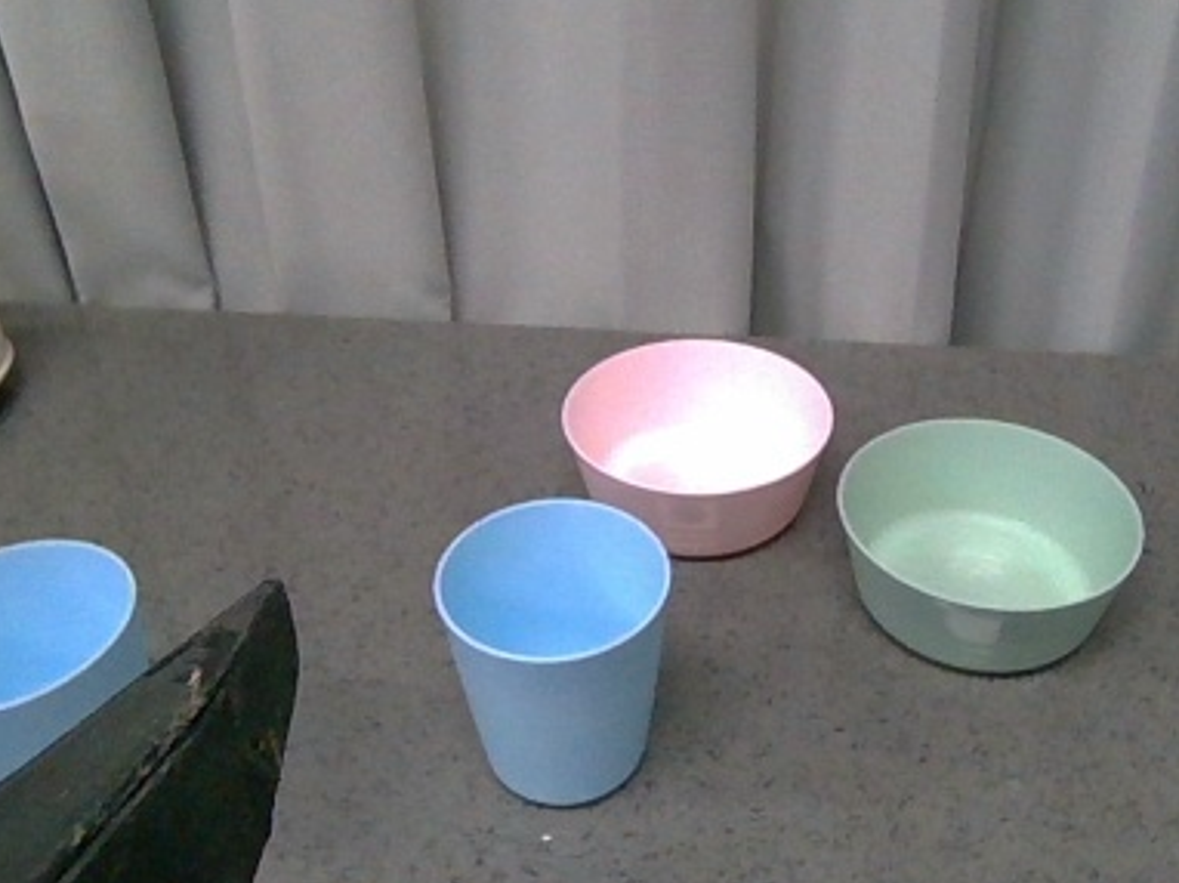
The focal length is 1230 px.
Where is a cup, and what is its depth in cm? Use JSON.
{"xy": [554, 588], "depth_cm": 44.8}
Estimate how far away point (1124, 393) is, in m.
0.651
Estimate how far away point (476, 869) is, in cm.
40.2
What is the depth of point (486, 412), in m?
0.634
